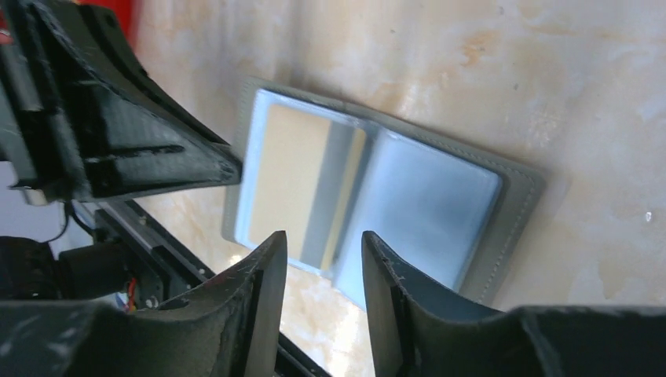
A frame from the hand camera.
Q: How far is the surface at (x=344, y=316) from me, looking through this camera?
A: 20.9 centimeters
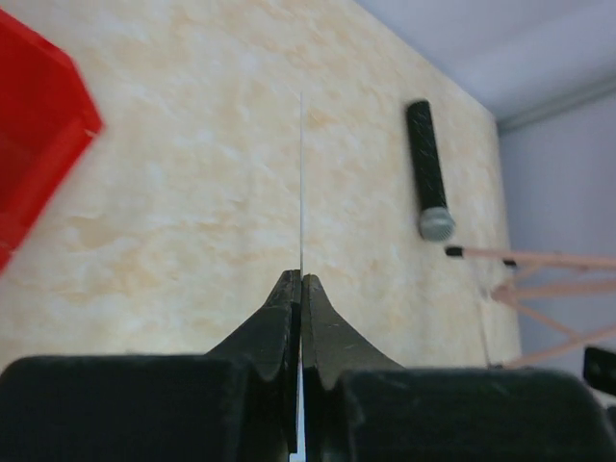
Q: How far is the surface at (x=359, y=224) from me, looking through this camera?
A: 55.9 centimeters
